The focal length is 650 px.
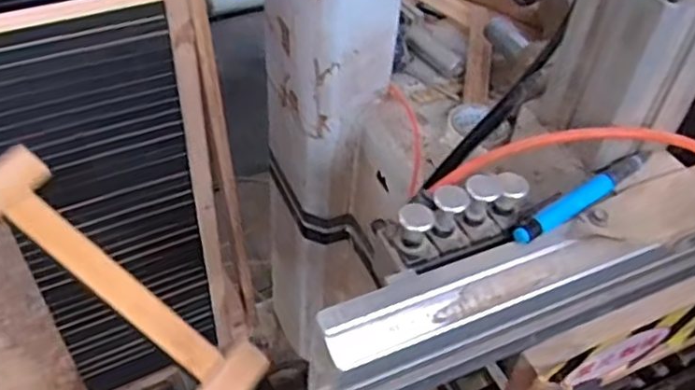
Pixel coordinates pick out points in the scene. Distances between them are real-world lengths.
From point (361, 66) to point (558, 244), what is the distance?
0.654m

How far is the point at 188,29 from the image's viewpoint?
572 mm

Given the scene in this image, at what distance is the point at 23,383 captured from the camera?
89.2 centimetres

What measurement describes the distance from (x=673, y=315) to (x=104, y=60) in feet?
1.710

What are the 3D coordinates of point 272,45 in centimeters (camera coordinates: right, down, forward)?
(-13.4, -26.6, 114.5)

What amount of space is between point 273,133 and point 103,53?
0.761 meters

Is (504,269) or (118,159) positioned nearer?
(504,269)

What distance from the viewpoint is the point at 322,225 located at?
4.150 feet

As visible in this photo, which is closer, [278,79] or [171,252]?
[171,252]

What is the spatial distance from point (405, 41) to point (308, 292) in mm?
647

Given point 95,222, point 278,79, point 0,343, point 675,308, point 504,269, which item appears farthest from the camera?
point 278,79

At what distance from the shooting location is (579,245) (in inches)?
15.16

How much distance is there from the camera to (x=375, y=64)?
99.9cm

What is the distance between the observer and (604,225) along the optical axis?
391mm

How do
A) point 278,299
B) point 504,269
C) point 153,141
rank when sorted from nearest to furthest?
point 504,269 → point 153,141 → point 278,299

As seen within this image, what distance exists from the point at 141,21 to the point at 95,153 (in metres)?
0.159

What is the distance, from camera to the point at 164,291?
2.782 feet

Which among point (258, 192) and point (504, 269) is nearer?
point (504, 269)

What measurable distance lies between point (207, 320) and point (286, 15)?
0.483m

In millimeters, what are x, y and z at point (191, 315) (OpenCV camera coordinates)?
(-215, 167, 897)

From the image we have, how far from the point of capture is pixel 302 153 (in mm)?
1156

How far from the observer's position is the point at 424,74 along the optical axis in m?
1.099

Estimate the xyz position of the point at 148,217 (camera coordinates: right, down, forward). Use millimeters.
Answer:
(-228, 26, 743)
